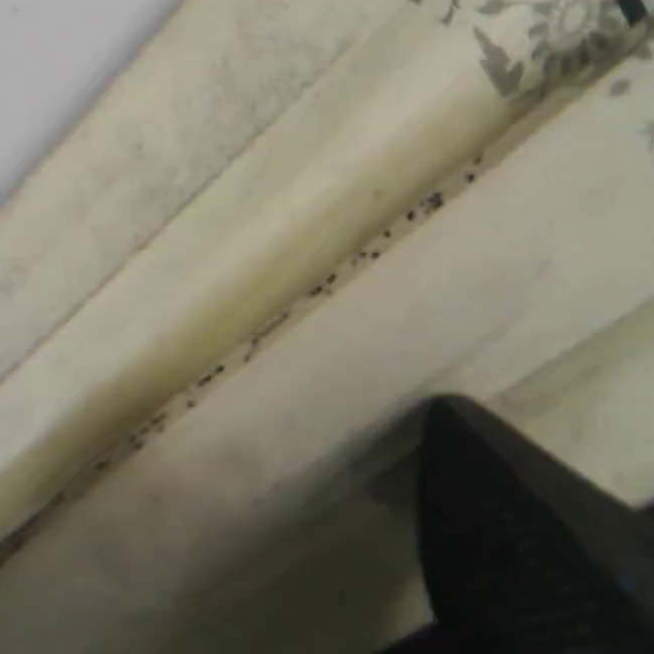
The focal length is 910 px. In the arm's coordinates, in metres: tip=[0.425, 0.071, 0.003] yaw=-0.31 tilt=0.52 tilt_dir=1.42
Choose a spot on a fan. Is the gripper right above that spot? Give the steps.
Fan: pixel (305, 232)
Where the gripper would land: (195, 462)
Offset right in the image ≈ 0.016 m
Offset up in the image ≈ 0.032 m
Image right, in the arm's axes = (cos(yaw), sin(yaw)) = (cos(-0.31), sin(-0.31)) = (0.952, -0.305)
Image up, in the arm's axes = (-sin(yaw), cos(yaw)) = (0.305, 0.952)
Move = offset right × image right + offset up × image up = 0.016 × (0.952, -0.305) + 0.032 × (0.305, 0.952) = (0.025, 0.026) m
New position = tip + move = (0.425, 0.071) + (0.025, 0.026) = (0.450, 0.097) m
Length of the move = √(0.025² + 0.026²) = 0.036 m
Lined up (within 0.02 m)? 0.036 ≥ 0.02, so no
